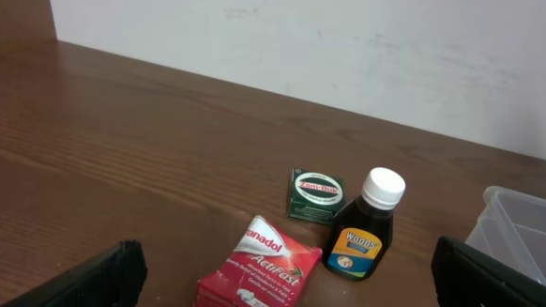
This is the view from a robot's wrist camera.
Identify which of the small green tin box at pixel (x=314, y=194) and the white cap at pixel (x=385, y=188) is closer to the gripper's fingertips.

The white cap.

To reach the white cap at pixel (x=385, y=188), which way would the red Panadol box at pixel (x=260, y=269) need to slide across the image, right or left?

Right.

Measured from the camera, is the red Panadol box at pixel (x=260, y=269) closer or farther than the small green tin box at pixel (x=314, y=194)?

Closer.

